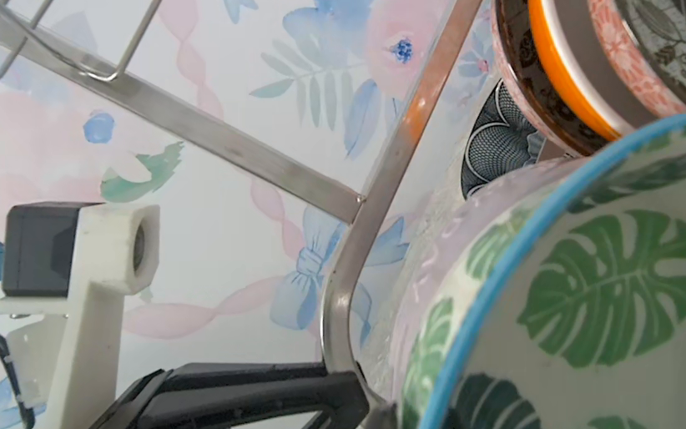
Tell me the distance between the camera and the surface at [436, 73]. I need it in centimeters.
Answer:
24.4
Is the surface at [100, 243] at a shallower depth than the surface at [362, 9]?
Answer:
Yes.
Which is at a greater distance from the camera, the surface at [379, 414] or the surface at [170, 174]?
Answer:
surface at [170, 174]
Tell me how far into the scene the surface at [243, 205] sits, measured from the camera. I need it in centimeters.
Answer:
63.7
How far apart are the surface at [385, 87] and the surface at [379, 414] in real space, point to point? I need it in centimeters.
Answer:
57.9
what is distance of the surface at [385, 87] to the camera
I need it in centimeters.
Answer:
64.9
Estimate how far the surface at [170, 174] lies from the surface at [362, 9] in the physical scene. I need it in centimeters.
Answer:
26.8
